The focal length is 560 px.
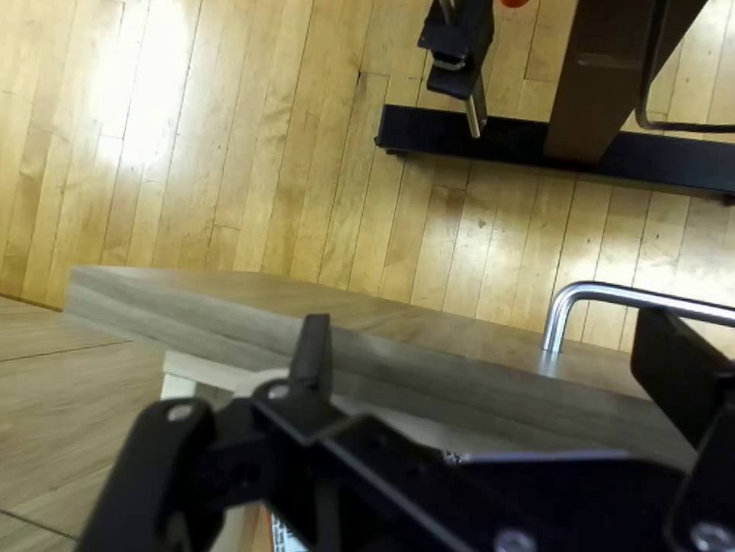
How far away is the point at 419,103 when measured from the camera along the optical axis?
0.979 metres

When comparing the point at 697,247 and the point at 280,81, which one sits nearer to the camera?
the point at 697,247

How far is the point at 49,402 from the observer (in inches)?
23.37

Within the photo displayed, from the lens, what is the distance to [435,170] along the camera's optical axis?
0.973m

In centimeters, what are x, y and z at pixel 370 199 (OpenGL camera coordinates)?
(0.6, 13.7, -100.0)

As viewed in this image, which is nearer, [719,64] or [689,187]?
[689,187]

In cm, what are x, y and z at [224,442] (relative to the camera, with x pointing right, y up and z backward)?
(-2.6, -3.1, -10.4)

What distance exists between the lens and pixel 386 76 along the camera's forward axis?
99.4cm

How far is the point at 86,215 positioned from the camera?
45.05 inches

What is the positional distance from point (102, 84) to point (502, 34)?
2.596ft

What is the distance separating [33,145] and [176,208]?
0.365 meters

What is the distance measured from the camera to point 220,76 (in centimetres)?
107.5

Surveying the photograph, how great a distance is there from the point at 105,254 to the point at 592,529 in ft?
3.912

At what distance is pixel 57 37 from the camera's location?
116.6 centimetres

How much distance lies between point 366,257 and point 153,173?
0.466 m

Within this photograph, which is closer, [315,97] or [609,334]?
[609,334]

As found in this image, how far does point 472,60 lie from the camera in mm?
254
